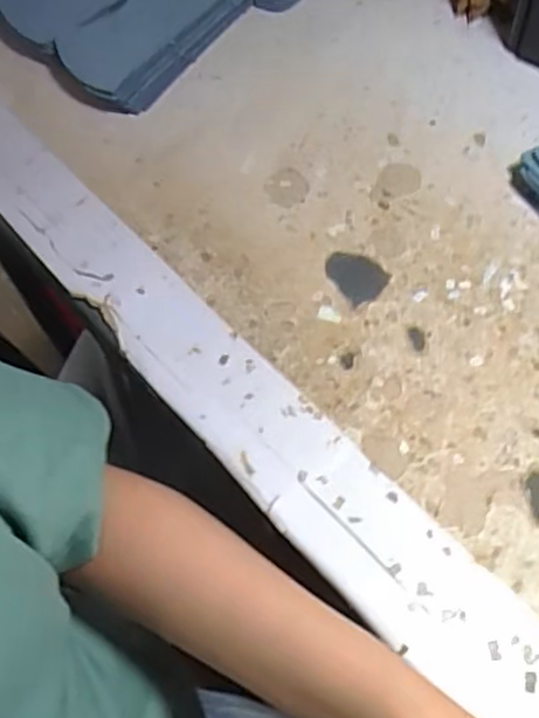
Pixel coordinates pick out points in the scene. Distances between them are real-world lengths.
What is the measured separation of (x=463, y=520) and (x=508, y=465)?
4.2cm

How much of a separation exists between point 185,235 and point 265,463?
173mm

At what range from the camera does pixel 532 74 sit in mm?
534

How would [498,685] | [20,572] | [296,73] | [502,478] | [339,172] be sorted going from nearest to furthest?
[20,572] → [498,685] → [502,478] → [339,172] → [296,73]

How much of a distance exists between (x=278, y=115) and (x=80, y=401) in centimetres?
27.3

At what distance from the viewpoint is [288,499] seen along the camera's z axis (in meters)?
0.381

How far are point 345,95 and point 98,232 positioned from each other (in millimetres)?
221

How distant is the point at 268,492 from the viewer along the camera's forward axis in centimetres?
38.3

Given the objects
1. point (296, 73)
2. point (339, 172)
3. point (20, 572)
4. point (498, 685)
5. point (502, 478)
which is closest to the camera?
point (20, 572)

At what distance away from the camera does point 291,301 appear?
17.48 inches

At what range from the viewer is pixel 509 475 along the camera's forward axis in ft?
1.252

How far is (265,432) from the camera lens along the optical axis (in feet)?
1.310

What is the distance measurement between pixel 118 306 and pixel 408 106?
0.887ft

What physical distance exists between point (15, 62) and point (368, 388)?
15.57 inches

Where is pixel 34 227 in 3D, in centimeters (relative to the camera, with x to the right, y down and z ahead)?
(-16.0, -9.1, 48.7)

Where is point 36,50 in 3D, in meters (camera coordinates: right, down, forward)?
(-0.182, -0.243, 0.554)

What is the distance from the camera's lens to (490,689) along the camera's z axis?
0.334 meters

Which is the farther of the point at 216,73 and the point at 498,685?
the point at 216,73

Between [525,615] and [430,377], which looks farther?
[430,377]

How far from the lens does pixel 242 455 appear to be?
1.291 feet

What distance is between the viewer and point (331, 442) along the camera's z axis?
395 mm

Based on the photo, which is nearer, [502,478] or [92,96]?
[502,478]

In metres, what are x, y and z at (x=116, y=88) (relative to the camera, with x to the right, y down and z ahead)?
(-0.112, -0.201, 0.517)
